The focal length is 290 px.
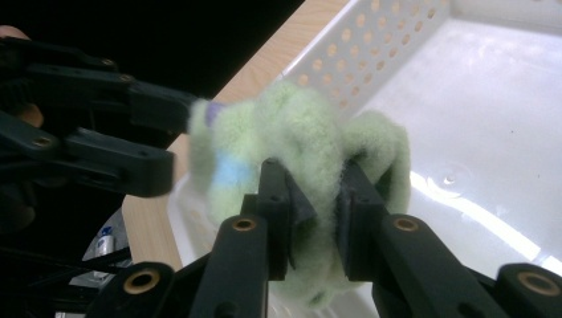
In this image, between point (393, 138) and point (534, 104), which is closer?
point (393, 138)

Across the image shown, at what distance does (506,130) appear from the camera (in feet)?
0.614

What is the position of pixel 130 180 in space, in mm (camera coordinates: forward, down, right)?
(123, 9, -64)

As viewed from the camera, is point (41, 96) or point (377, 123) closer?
point (377, 123)

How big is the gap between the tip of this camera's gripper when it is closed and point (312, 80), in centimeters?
12.5

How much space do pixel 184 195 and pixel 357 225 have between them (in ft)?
0.524

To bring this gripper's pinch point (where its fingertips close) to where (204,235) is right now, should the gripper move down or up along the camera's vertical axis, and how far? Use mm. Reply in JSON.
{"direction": "down", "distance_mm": 44}

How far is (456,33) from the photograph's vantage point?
240mm

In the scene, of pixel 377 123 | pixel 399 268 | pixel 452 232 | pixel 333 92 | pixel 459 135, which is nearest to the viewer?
pixel 399 268

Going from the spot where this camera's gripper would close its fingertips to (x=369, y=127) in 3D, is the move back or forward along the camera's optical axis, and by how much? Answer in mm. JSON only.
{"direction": "back", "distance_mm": 20}

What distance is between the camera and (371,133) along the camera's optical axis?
9.2 centimetres

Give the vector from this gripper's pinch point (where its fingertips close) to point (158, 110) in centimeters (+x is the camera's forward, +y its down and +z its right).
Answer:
(5.2, -3.4, -7.8)

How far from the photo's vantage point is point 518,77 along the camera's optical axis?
19.8cm

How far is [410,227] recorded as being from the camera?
0.221 feet

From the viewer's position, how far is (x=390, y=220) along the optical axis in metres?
0.069

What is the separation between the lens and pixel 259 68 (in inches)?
14.45

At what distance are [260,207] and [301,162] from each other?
2.4cm

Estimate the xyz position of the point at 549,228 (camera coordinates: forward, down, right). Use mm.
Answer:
(155, 38, 146)

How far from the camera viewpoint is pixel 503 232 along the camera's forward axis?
0.165 m

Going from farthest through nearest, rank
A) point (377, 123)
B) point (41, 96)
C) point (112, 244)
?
point (112, 244)
point (41, 96)
point (377, 123)

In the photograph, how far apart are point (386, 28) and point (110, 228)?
1.517 m

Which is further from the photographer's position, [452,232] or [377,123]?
[452,232]

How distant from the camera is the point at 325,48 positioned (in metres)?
0.210

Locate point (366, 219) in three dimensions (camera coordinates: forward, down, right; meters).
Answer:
(0.072, 0.015, 0.022)

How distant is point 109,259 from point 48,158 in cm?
129.2

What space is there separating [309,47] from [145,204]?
11.01 inches

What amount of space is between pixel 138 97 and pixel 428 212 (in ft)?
0.631
